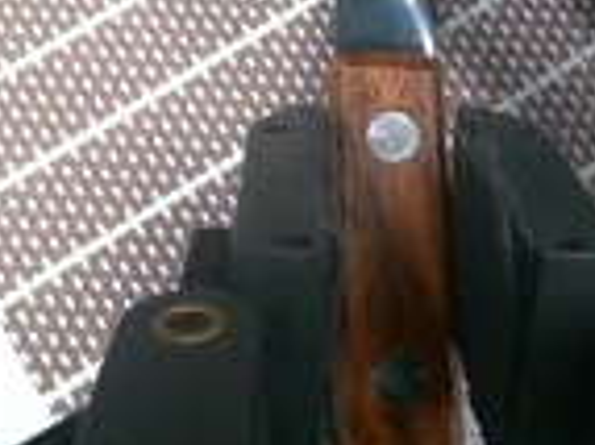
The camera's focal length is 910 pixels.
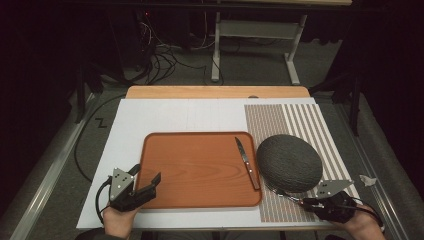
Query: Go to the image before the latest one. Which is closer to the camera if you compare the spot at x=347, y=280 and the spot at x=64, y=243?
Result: the spot at x=347, y=280
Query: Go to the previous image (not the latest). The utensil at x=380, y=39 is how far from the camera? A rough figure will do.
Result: around 95 mm
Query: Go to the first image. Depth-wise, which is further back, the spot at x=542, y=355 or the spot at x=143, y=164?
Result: the spot at x=143, y=164
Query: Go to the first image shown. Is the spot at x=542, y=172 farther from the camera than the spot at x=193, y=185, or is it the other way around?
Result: the spot at x=193, y=185
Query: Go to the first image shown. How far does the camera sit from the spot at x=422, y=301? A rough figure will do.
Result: around 90 mm
